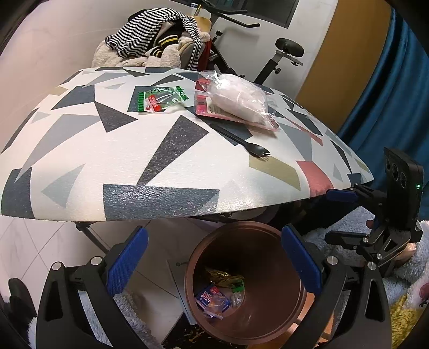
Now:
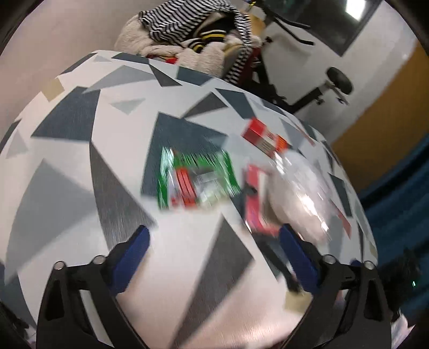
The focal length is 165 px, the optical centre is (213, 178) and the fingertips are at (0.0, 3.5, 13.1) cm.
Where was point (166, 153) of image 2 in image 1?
[141, 93]
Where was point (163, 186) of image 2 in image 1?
[140, 106]
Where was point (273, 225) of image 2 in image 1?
[221, 115]
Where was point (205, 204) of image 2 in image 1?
[168, 110]
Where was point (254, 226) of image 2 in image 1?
[202, 113]
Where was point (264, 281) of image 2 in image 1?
[219, 142]
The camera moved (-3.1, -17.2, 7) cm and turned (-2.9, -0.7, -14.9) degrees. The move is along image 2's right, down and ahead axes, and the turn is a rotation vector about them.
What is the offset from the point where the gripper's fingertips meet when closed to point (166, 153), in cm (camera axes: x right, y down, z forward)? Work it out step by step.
In image 1: (141, 93)
Lens distortion: too large to triangulate
Depth by eye ≈ 18.1 cm
Right of the camera ≈ -5.3 cm
Down from the camera ≈ -2.8 cm
From the fingertips = (right, down, depth) - fingertips = (-5.3, -2.8, 18.1) - (0.0, 3.5, 13.1) = (-5.3, -6.3, 5.0) cm
Is that point where the fingertips would close? no
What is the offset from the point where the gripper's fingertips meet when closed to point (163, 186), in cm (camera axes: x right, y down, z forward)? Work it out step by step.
In image 1: (140, 106)
Lens distortion: too large to triangulate
Depth by eye ≈ 16.6 cm
Right of the camera ≈ -5.2 cm
Down from the camera ≈ 0.9 cm
From the fingertips = (right, down, depth) - fingertips = (-5.2, 0.9, 16.6) - (0.0, 3.5, 13.1) = (-5.2, -2.6, 3.5) cm
Is that point where the fingertips would close? no
